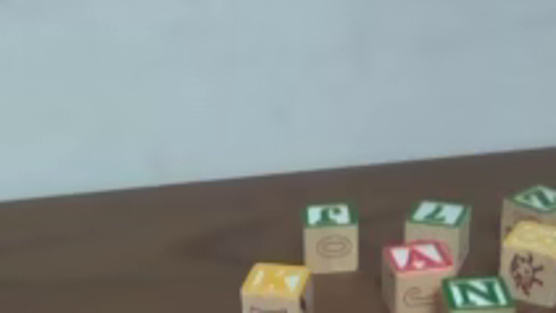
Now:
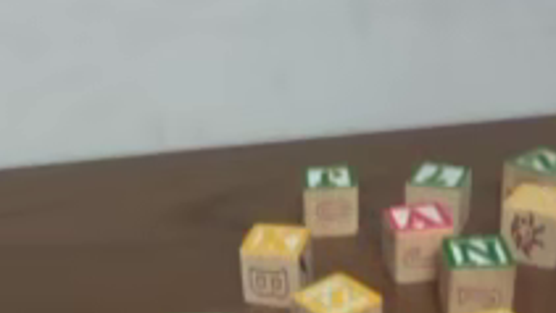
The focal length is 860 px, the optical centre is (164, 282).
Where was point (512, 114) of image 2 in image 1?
[510, 147]
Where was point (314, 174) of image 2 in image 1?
[314, 212]
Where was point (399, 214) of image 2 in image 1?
[398, 253]
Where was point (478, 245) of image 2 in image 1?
[477, 286]
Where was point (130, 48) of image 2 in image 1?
[130, 83]
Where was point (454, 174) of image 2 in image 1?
[453, 212]
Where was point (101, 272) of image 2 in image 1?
[102, 309]
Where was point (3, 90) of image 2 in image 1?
[4, 124]
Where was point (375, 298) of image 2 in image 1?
out of view
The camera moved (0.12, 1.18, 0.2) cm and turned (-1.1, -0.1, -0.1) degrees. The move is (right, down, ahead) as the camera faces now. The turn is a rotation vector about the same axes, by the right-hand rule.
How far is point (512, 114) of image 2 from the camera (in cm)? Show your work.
Same point in image 1: (510, 147)
Lens distortion: small
With the camera's turn undone = (510, 147) rotated by (1.1, 0.1, 0.1) degrees = (513, 131)
Parallax in y = 131 − 114 = 17 px
Pixels from centre = 131 − 282 = -151 px
Depth = (focal length × move down − pixels from centre × move ahead) ÷ parallax = (860 × 1.18 − (-151) × 0.2) ÷ 17 = (1014.8 − (-30.2)) ÷ 17 = 1045 ÷ 17 = 61.5 cm
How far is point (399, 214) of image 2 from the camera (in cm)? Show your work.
Same point in image 1: (398, 253)
Lens distortion: small
With the camera's turn undone = (398, 253) rotated by (1.1, 0.1, 0.1) degrees = (400, 237)
Parallax in y = 237 − 214 = 23 px
Pixels from centre = 237 − 282 = -45 px
Depth = (focal length × move down − pixels from centre × move ahead) ÷ parallax = (860 × 1.18 − (-45) × 0.2) ÷ 23 = (1014.8 − (-9)) ÷ 23 = 1023.8 ÷ 23 = 44.5 cm
